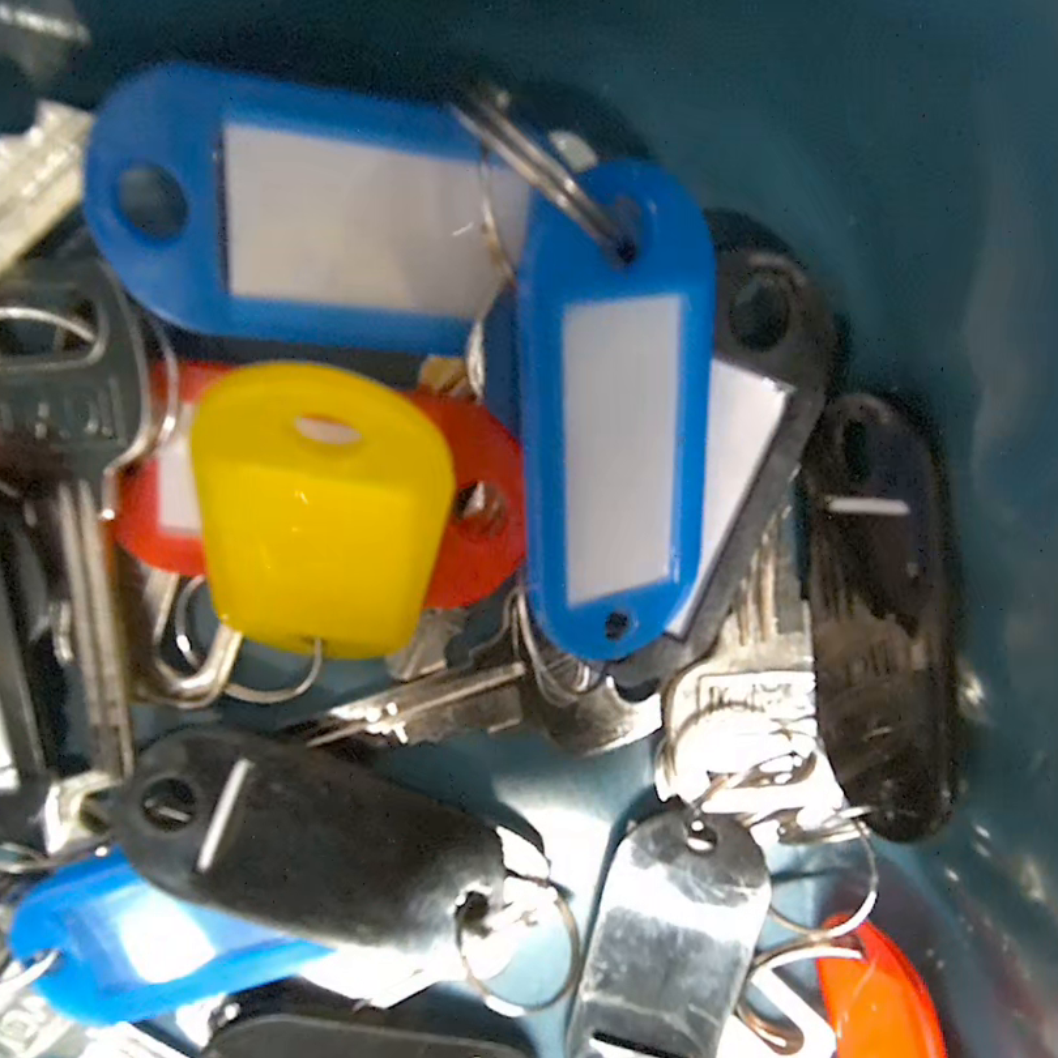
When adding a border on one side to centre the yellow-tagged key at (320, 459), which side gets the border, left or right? left
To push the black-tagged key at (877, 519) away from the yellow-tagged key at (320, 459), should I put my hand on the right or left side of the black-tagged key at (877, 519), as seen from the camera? left
